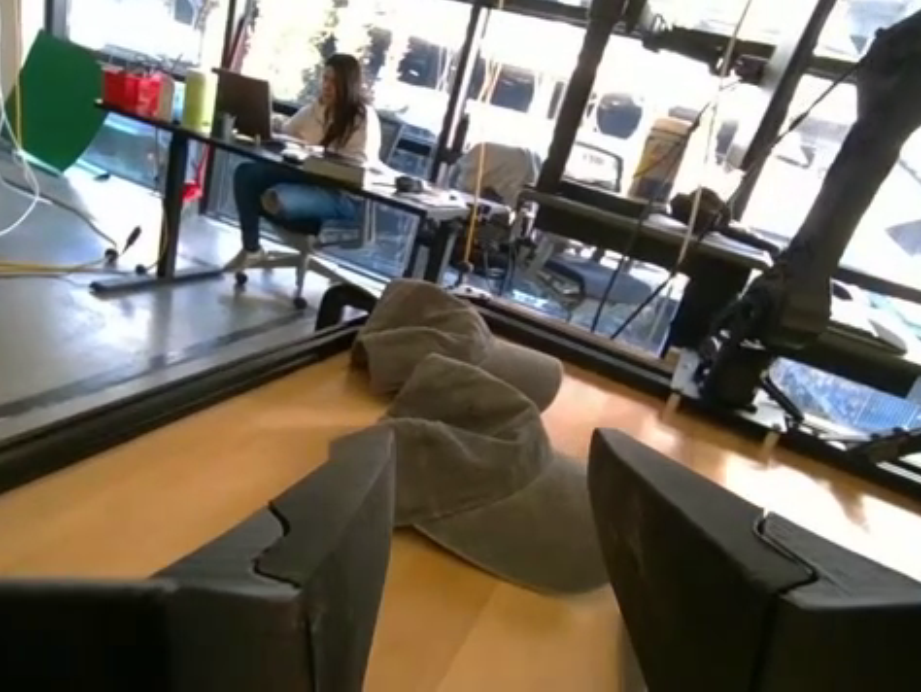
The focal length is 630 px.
The hats @ column 463, row 459 lies roughly 288 mm from the fingertips.
